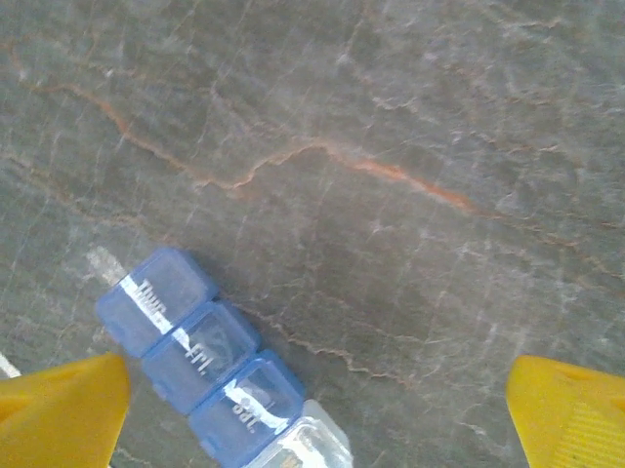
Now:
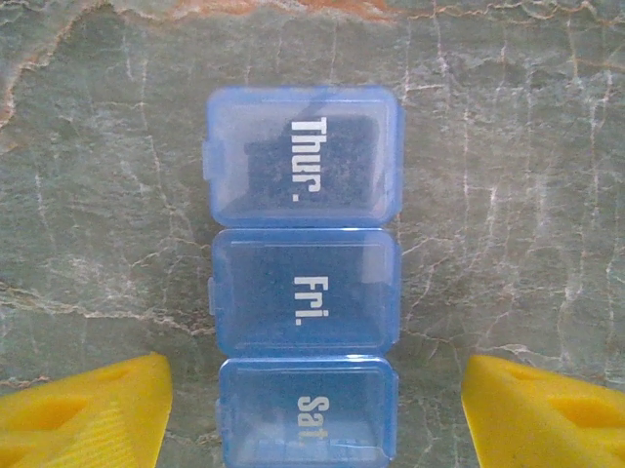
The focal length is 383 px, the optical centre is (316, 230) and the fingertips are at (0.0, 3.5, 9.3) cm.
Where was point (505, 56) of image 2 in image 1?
[523, 254]
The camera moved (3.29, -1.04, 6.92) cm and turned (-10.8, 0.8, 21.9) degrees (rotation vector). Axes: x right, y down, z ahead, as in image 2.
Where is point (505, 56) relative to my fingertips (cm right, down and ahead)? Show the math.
In image 1: (523, 254)
Lens distortion: small
Without the rotation = (523, 254) rotated by (10.8, -0.8, -21.9) degrees = (501, 104)
Shift in y = 104 - 56 = 48 px
Pixels from centre = 104 - 230 = -126 px
Depth = (focal length × move down - pixels from centre × move ahead) / shift = (383 × (-1.04) - (-126) × 6.92) / 48 = (-398.32 - (-871.92)) / 48 = 473.6 / 48 = 9.9 cm
Right of the camera = (x - centre x) × depth / focal length = (505 - 316) × 9.9 / 383 = 4.9 cm
Down from the camera = (y - centre y) × depth / focal length = (56 - 230) × 9.9 / 383 = -4.5 cm
From the fingertips = (right, down, depth) - fingertips = (4.9, -4.5, 9.9) - (0.0, 3.5, 9.3) = (4.9, -8.0, 0.6) cm
Between the fingers? no
